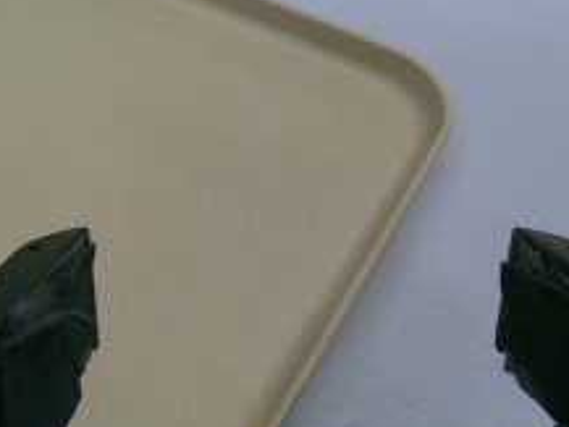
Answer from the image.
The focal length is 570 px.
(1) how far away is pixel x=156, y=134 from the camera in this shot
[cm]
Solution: About 21 centimeters
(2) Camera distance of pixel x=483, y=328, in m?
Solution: About 0.19 meters
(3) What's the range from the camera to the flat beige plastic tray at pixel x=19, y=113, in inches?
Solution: About 8 inches
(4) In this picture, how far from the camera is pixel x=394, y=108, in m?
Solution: About 0.23 meters
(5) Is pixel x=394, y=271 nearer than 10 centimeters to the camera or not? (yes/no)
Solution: No
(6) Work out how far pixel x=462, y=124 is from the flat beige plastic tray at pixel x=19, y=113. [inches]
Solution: About 7 inches
